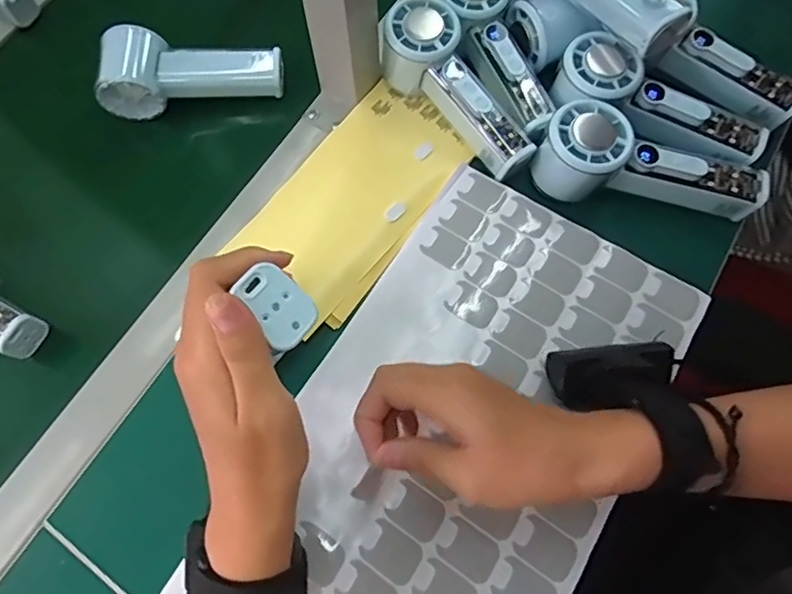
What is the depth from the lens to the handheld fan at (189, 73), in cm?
46.8
